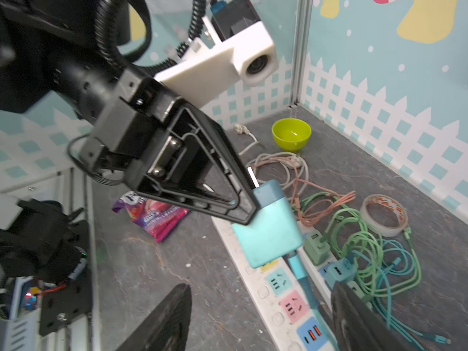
### How should I move, left or right, to get my gripper in line with the power strip @ (278, 296)?
right

### The teal plug @ (270, 238), left or right of the fingertips, and how much? (Unit: centimeters) Leave out the unit. Count left as positive.
-0.4

### Is the teal plug @ (270, 238) beyond where the jaws end up after a 2.9 cm advance along their pointing direction?
yes

### How far past the fingertips, in the pointing direction, is the power strip @ (278, 296)? (Unit: centimeters) Leave out the unit.
16.5

